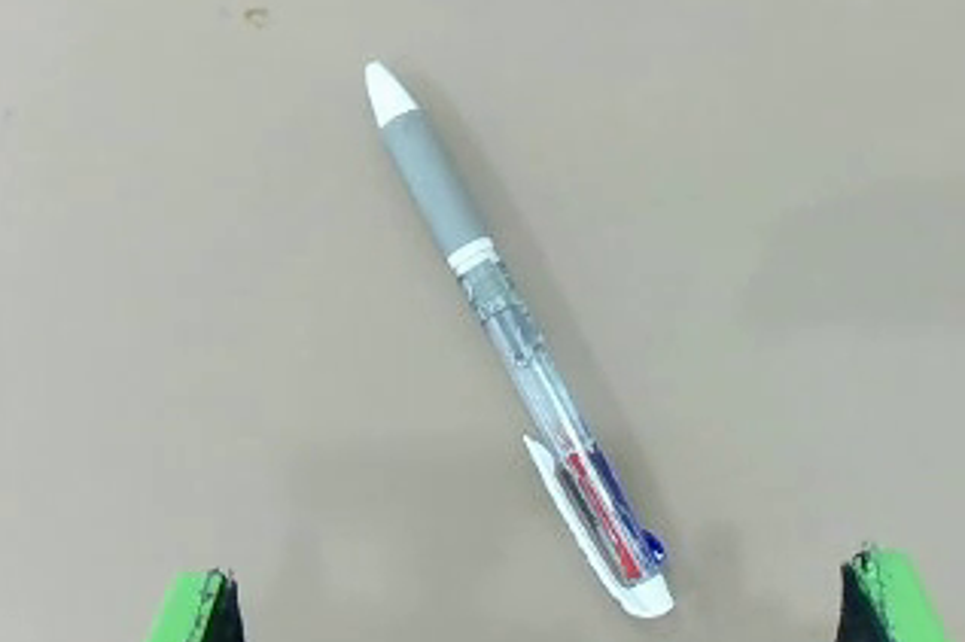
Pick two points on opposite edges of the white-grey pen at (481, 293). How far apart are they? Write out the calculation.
True span: about 13.8 cm
Edges: (366, 82), (658, 616)
Apparent span = sqrt((658 - 366)^2 + (616 - 82)^2) = 609 px
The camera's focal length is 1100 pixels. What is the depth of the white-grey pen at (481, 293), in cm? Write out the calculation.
Depth = focal length * true span / apparent span = 1100 * 13.8 / 609 = 24.9 cm
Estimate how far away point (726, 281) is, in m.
0.244
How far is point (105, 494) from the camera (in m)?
0.259
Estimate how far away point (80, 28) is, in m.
0.275
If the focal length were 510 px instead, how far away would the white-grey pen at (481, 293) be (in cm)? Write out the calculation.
Depth = focal length * true span / apparent span = 510 * 13.8 / 609 = 11.6 cm
